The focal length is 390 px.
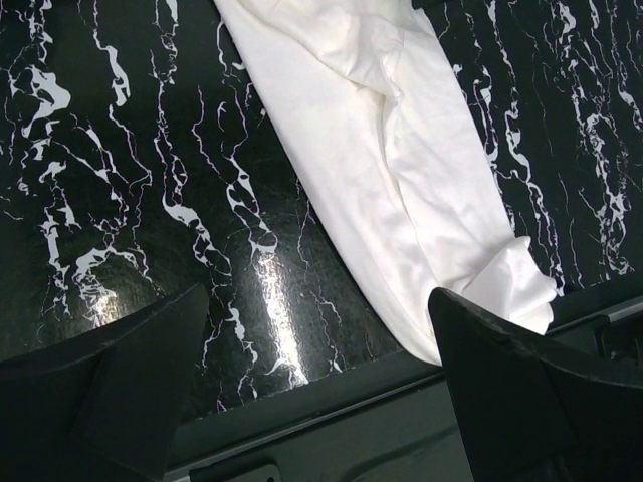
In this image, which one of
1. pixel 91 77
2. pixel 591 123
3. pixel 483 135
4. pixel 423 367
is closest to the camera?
pixel 91 77

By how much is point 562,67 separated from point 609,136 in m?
0.113

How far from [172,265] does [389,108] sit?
0.855 ft

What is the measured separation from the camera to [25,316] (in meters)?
0.295

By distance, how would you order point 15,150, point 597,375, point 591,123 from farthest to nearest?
point 591,123 > point 15,150 > point 597,375

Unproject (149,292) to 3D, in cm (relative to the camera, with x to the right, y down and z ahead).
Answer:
(-14.5, 4.0, 32.5)

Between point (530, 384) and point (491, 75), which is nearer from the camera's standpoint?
point (530, 384)

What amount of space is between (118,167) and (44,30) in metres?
0.122

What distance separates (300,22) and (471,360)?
1.224 feet

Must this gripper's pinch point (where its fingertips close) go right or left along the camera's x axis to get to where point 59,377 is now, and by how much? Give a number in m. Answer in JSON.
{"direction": "left", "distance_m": 0.043}

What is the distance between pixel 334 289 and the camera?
377 millimetres

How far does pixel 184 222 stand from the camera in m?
0.338

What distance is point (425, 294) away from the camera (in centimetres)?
38.6

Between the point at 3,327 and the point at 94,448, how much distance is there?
0.952ft

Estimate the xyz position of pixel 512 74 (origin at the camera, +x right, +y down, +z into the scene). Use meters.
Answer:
(0.231, -0.207, 0.472)

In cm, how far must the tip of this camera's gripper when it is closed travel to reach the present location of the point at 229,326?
21.7

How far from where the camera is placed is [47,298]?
301mm

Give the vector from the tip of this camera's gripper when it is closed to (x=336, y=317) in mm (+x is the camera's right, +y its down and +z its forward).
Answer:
(14, 51, 227)

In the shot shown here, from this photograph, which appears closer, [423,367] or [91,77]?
[91,77]

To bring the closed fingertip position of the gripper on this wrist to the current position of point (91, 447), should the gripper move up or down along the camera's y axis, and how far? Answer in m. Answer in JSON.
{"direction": "down", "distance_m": 0.020}

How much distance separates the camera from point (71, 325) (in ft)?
1.000

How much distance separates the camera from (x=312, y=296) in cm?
37.0

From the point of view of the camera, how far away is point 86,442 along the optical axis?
0.074 meters

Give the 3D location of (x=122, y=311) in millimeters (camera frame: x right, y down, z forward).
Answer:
(-164, 55, 317)

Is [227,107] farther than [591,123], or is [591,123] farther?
[591,123]

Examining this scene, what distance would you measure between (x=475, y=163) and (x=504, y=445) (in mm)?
396

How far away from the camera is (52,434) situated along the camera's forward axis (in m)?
0.065
